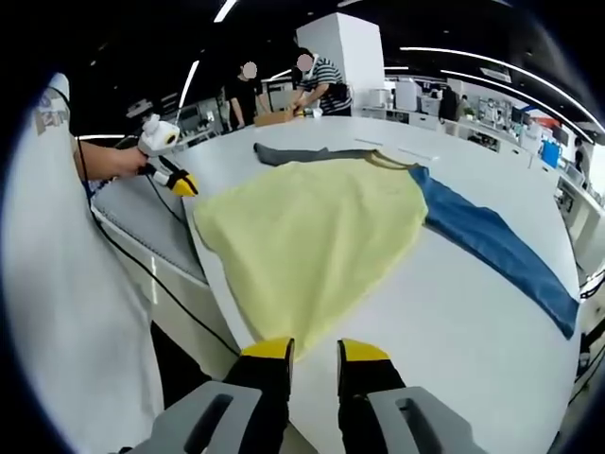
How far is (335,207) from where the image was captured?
11.15 inches

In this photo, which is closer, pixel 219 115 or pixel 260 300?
pixel 260 300

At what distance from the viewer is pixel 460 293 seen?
153 mm

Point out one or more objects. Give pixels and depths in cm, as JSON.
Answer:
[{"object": "white table", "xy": [444, 322], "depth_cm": 13.7}]

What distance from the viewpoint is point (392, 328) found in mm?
144

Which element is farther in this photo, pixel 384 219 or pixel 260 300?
pixel 384 219

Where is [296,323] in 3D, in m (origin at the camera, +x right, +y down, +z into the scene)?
(-0.011, 0.065, 0.159)

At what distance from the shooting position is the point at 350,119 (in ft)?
3.57

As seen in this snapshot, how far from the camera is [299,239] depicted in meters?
0.24

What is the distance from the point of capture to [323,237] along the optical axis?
0.24m

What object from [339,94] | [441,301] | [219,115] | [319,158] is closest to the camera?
[441,301]

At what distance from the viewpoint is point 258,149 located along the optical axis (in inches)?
23.41

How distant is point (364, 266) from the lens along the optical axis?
19.7cm

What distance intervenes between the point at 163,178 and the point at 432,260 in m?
0.45

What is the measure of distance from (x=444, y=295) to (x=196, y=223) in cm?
37.7

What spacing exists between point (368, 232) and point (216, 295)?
0.614 ft

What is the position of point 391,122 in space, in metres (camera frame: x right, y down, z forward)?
(0.480, -0.724, 0.946)

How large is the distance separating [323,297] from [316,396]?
0.09 metres
